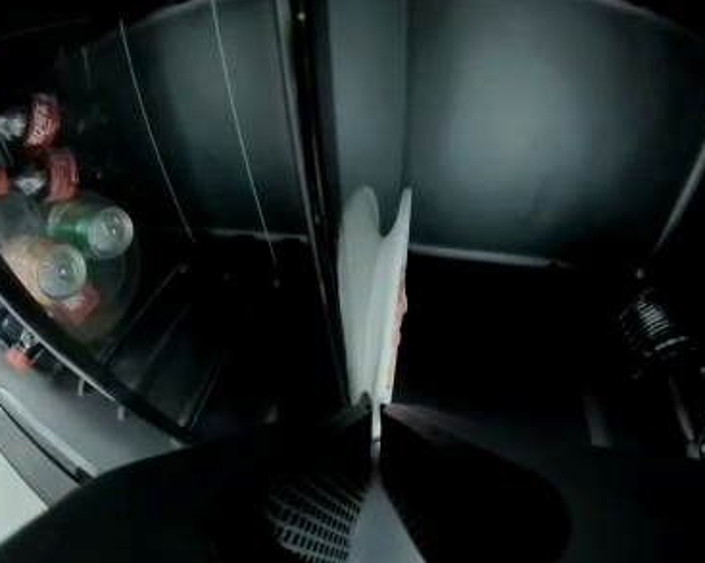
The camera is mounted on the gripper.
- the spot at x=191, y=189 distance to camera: 34.0 centimetres
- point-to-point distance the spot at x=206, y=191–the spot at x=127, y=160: 13.7 centimetres
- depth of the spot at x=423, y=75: 20.6 centimetres
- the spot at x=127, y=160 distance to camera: 32.9 centimetres
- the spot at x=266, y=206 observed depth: 33.2 centimetres
